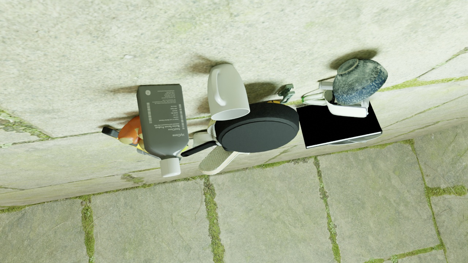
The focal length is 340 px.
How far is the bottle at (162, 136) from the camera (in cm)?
64.6
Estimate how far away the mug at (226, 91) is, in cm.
59.3
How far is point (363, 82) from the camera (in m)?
0.663
